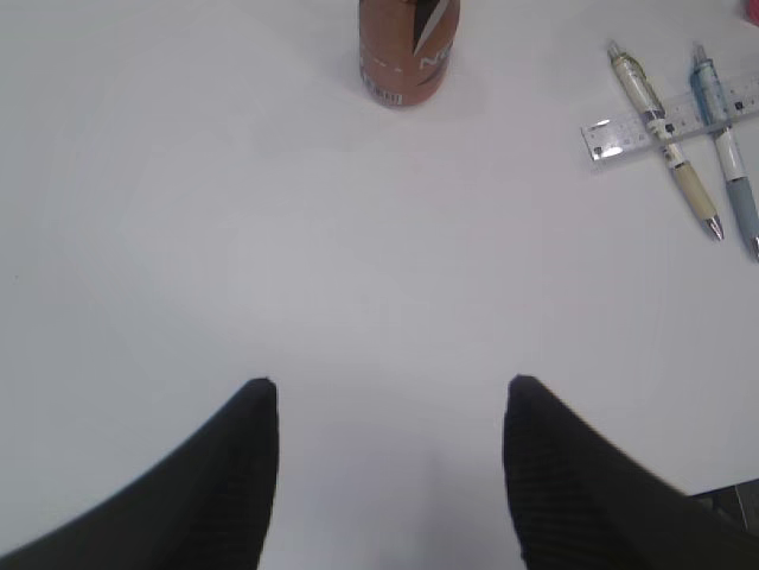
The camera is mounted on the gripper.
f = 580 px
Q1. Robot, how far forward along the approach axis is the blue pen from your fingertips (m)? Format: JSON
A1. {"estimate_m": 0.308}

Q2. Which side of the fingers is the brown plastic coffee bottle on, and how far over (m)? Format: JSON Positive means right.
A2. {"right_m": 0.010}

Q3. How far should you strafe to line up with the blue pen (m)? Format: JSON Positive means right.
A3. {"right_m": 0.211}

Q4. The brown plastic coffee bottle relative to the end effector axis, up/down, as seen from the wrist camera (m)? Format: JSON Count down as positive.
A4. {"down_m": -0.075}

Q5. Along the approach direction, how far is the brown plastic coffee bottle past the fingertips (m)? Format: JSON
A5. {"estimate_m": 0.226}

